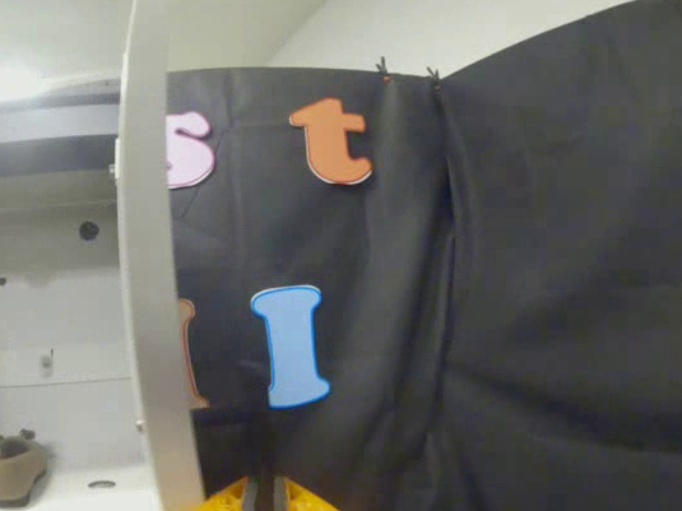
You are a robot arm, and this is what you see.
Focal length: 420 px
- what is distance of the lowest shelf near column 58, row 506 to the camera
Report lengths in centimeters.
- It's about 35.6 cm away.
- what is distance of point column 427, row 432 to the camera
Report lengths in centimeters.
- It's about 98.4 cm away.
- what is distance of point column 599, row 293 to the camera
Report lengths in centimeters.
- It's about 67.3 cm away.
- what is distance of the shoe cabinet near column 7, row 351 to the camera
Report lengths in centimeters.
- It's about 54.3 cm away.
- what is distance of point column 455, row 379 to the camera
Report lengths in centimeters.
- It's about 96.0 cm away.
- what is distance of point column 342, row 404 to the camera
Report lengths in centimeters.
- It's about 92.4 cm away.
